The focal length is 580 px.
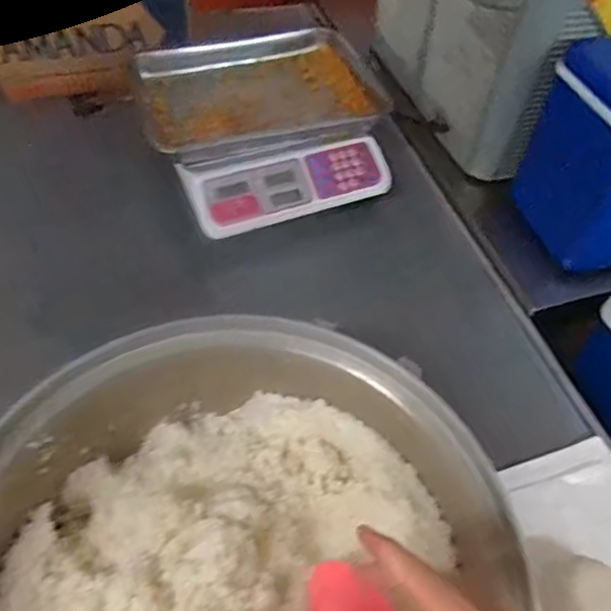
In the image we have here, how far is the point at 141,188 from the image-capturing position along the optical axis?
116.8 centimetres

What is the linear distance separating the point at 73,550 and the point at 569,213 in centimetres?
85.7

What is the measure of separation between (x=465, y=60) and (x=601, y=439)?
620 millimetres

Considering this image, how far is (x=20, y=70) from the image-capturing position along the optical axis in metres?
1.046

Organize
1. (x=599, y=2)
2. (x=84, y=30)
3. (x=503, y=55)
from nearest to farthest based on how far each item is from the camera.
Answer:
(x=599, y=2) → (x=503, y=55) → (x=84, y=30)

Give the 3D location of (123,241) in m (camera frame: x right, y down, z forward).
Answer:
(-0.360, -0.127, 1.155)

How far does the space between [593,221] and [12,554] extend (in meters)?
0.923

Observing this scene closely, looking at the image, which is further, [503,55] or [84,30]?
[84,30]

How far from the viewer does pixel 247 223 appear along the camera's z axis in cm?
90.4

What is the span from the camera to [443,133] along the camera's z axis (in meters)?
1.078

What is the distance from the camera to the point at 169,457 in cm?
63.6

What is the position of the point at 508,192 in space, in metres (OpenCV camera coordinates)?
(0.336, -0.187, 0.964)

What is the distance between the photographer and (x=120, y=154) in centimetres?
114.7

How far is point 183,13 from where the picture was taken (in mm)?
1064

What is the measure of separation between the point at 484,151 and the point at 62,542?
0.837 metres

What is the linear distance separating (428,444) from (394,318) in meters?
0.390

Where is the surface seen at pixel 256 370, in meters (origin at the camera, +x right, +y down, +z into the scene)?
(-0.053, 0.071, 0.634)

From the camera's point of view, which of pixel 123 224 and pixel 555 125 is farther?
pixel 123 224

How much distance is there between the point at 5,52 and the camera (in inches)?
40.38

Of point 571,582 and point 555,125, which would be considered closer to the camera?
point 571,582

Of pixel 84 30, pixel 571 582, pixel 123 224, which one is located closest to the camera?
pixel 571 582

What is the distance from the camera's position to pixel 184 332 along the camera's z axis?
1.955 ft

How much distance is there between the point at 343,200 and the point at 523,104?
0.313m
